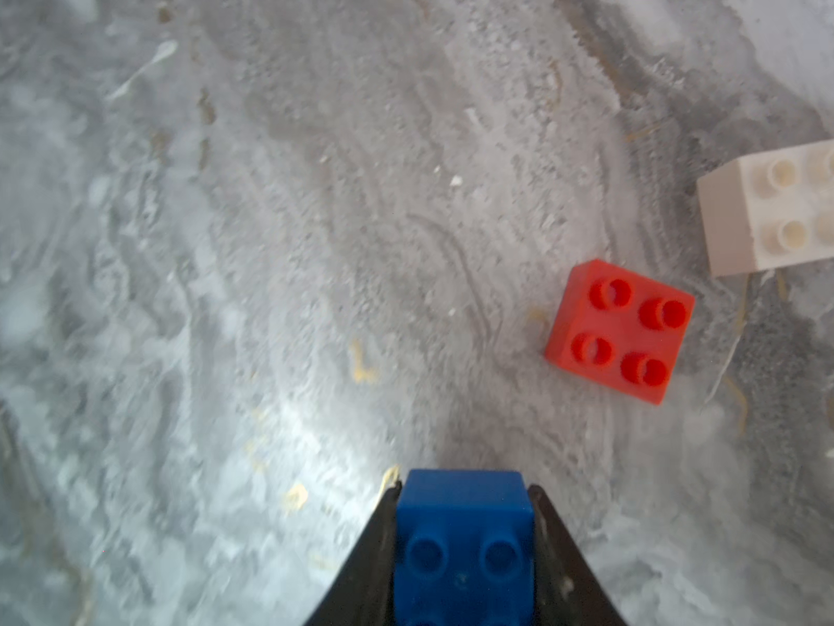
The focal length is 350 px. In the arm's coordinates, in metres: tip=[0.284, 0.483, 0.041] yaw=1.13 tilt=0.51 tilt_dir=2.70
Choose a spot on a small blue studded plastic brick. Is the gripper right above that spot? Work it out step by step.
Small blue studded plastic brick: pixel (463, 548)
Spot straight below the gripper: (468, 508)
Gap right in the picture ~ 0.000 m
Gap up in the picture ~ 0.001 m
Picture right, in the arm's axes = (cos(yaw), sin(yaw)) = (cos(1.13), sin(1.13)) = (0.427, 0.904)
Picture up, in the arm's axes = (-sin(yaw), cos(yaw)) = (-0.904, 0.427)
Move = gap right * picture right + gap up * picture up = 0.000 * (0.427, 0.904) + 0.001 * (-0.904, 0.427) = (-0.001, 0.000) m
New position = tip + move = (0.284, 0.483) + (-0.001, 0.000) = (0.283, 0.483) m
Length of the move = sqrt((-0.001)**2 + 0.000**2) = 0.001 m
Lined up (within 0.02 m)? 0.001 < 0.02, so yes
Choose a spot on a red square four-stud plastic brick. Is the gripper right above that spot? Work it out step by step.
Red square four-stud plastic brick: pixel (618, 329)
Spot straight below the gripper: (468, 508)
Gap right in the picture ~ 0.043 m
Gap up in the picture ~ 0.046 m
Picture right, in the arm's axes = (cos(yaw), sin(yaw)) = (cos(1.13), sin(1.13)) = (0.427, 0.904)
Picture up, in the arm's axes = (-sin(yaw), cos(yaw)) = (-0.904, 0.427)
Move = gap right * picture right + gap up * picture up = 0.043 * (0.427, 0.904) + 0.046 * (-0.904, 0.427) = (-0.023, 0.059) m
New position = tip + move = (0.284, 0.483) + (-0.023, 0.059) = (0.261, 0.542) m
Length of the move = sqrt((-0.023)**2 + 0.059**2) = 0.063 m
Lined up (within 0.02 m)? 0.063 >= 0.02, so no
